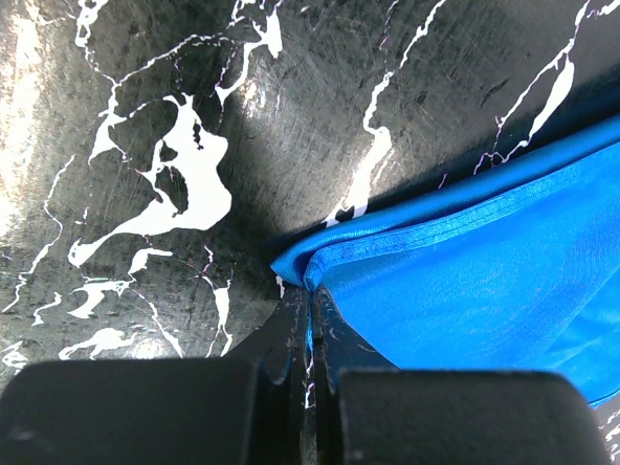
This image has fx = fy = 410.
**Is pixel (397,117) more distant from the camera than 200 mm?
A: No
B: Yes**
A: No

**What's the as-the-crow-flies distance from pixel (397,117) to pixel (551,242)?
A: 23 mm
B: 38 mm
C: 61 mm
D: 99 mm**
D: 99 mm

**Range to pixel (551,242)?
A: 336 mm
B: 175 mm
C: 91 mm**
B: 175 mm

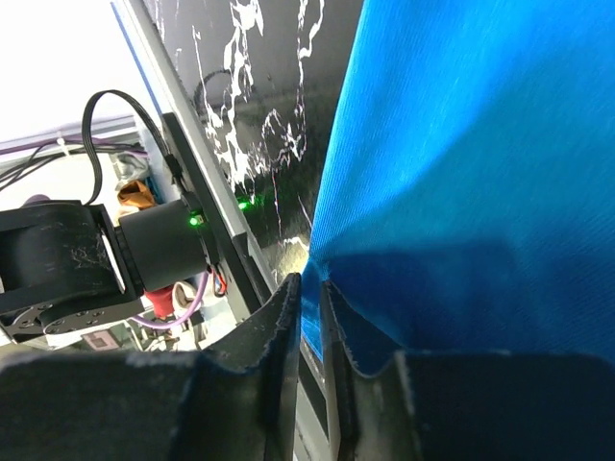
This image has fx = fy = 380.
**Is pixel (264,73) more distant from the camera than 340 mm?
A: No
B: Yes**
A: No

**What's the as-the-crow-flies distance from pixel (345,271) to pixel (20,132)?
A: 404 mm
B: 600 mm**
B: 600 mm

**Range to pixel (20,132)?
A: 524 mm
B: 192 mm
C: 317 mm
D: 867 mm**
A: 524 mm

